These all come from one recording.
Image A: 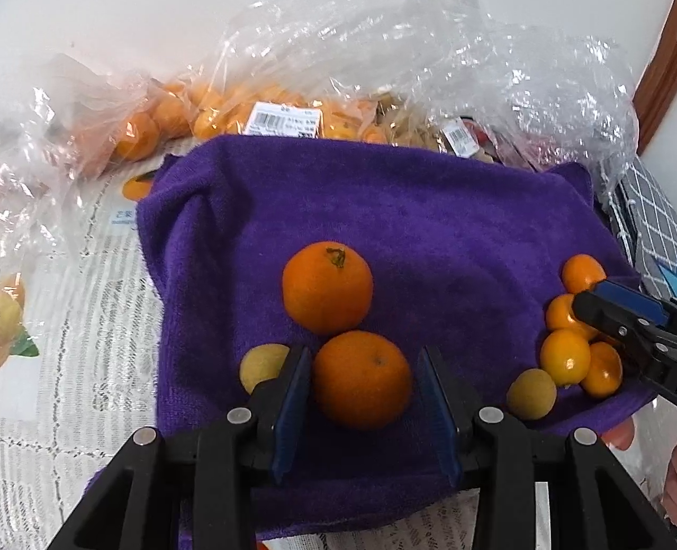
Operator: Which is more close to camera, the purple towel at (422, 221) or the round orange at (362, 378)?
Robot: The round orange is closer to the camera.
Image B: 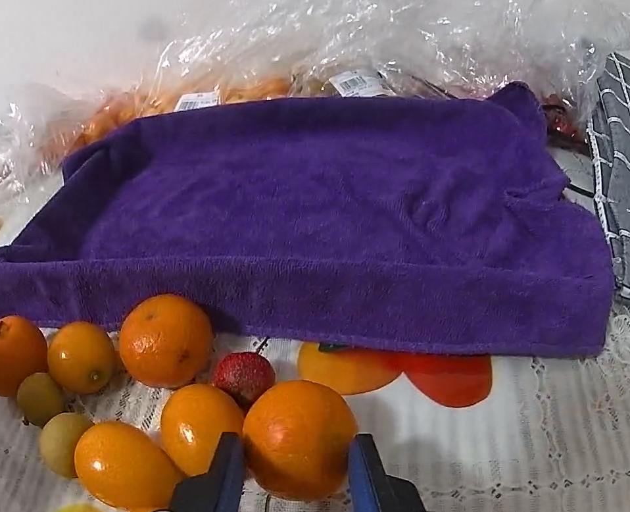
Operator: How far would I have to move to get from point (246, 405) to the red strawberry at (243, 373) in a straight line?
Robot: Approximately 1.2 centimeters.
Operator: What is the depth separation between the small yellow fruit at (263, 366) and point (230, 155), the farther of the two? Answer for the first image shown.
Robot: 6.8 centimeters more distance.
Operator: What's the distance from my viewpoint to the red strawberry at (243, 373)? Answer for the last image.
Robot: Looks like 14.6 centimeters.
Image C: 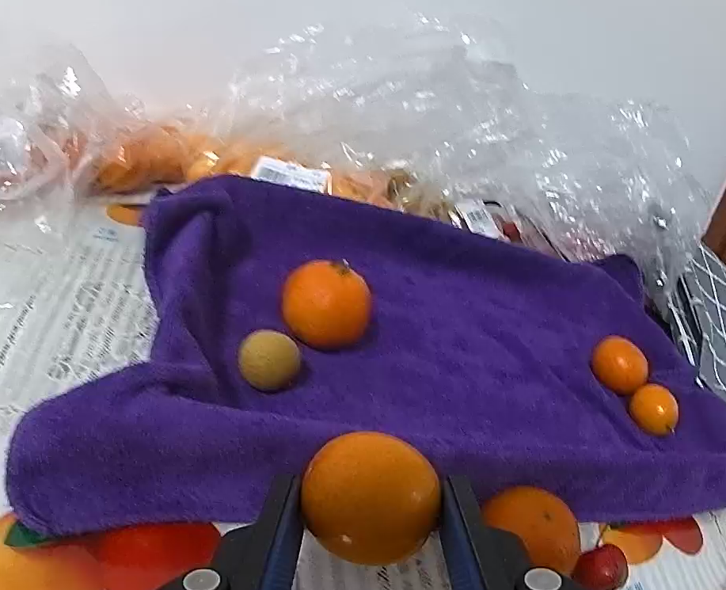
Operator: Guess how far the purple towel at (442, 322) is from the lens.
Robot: About 29.1 centimeters from the camera.
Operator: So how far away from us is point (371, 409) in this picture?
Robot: Roughly 20.9 centimeters.
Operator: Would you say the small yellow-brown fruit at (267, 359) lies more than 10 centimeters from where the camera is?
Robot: yes
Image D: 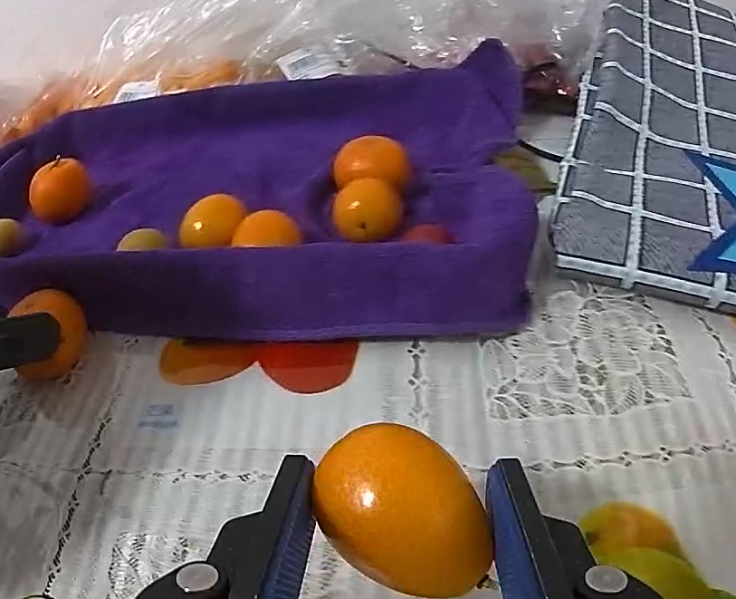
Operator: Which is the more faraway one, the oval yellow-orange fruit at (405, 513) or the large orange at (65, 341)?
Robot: The large orange lies farther out.
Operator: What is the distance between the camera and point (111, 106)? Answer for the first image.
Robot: The depth is 18.1 centimeters.
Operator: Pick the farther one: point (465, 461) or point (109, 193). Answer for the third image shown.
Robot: Point (109, 193) sits farther back.
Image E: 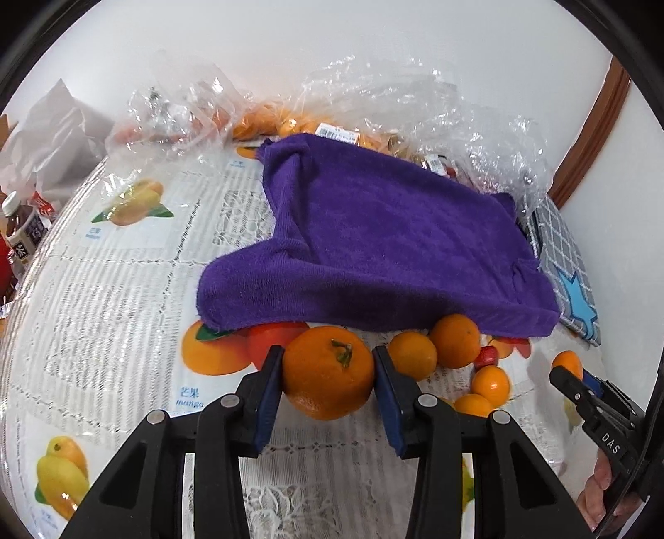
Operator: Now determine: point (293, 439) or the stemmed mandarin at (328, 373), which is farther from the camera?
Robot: Point (293, 439) is farther.
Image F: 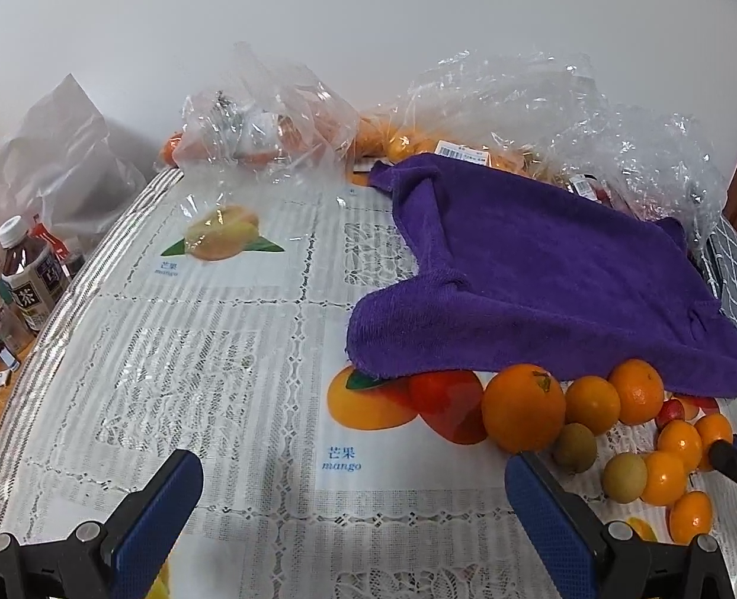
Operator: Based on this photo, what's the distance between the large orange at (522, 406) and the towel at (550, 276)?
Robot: Straight line: 15.7 centimeters.
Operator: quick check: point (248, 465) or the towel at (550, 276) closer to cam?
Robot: Should be point (248, 465).
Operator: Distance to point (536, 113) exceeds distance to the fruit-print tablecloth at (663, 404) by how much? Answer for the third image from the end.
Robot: Depth difference is 19.9 centimeters.
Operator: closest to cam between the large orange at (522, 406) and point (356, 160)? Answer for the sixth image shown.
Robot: The large orange at (522, 406) is closer.
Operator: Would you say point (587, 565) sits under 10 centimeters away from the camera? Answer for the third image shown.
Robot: no
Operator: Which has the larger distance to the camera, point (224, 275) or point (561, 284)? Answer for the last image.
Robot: The farther one is point (561, 284).
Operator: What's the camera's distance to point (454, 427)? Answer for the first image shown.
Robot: Looks like 7.2 centimeters.
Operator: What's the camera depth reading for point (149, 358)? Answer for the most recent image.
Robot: Depth: 17.1 centimeters.
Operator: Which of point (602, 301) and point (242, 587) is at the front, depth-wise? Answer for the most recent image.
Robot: Closer: point (242, 587)
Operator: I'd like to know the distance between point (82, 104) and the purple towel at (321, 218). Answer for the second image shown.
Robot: approx 34.2 centimeters
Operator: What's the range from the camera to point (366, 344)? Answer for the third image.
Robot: I'd estimate 24.8 centimeters.
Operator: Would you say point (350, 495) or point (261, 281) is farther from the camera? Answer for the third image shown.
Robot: I think point (261, 281).
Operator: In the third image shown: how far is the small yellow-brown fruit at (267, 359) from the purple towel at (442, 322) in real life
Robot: Looks like 13.2 centimeters.
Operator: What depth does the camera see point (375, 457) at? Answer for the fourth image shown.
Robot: It's about 11.3 centimeters away.
